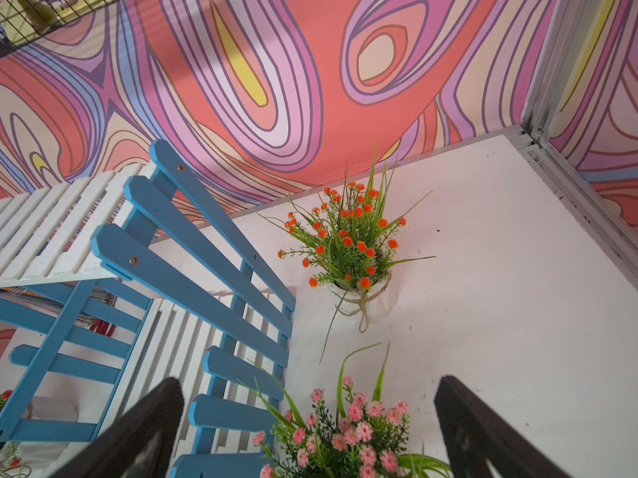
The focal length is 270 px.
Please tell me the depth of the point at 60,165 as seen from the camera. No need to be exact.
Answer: ~0.51 metres
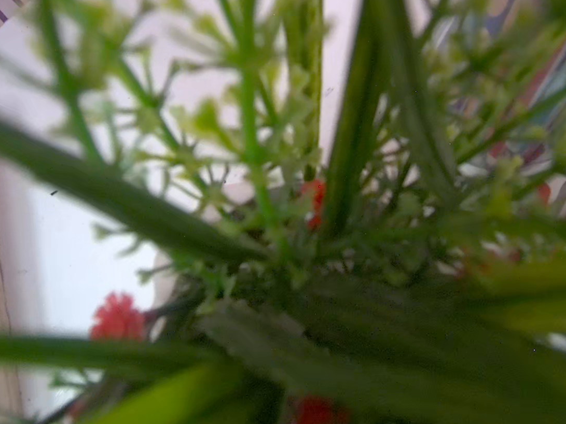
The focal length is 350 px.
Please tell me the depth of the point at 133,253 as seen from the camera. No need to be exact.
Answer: ~0.17 metres
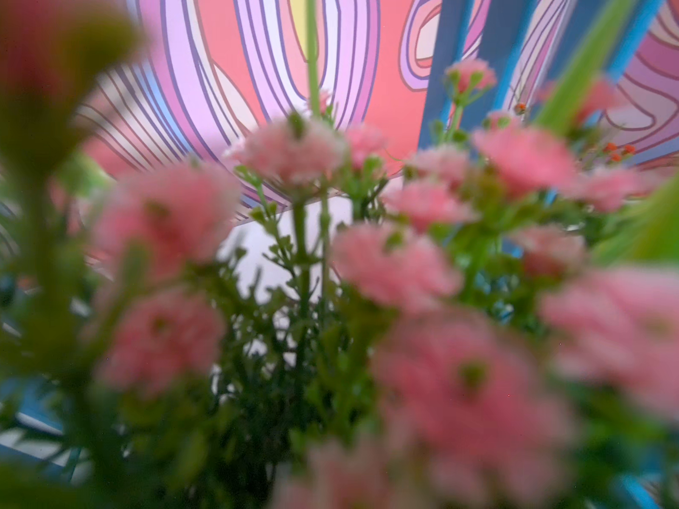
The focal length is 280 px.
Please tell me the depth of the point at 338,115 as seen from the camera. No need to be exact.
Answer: ~0.43 metres
